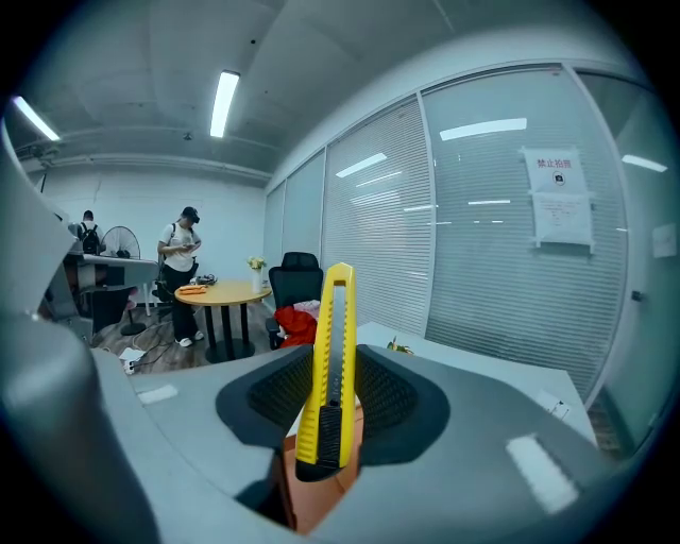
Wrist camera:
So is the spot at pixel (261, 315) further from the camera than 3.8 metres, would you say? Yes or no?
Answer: no
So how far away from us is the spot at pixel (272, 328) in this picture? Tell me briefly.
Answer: It's 0.98 metres away.
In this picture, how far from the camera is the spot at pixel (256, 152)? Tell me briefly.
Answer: The spot at pixel (256, 152) sits about 2.79 metres away.
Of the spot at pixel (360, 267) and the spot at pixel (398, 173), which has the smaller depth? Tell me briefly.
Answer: The nearer one is the spot at pixel (398, 173).
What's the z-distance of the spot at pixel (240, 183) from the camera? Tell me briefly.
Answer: It's roughly 2.84 metres from the lens.
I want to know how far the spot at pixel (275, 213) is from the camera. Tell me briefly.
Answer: The depth is 2.60 metres.
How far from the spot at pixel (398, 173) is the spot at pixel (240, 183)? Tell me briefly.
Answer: roughly 3.32 metres
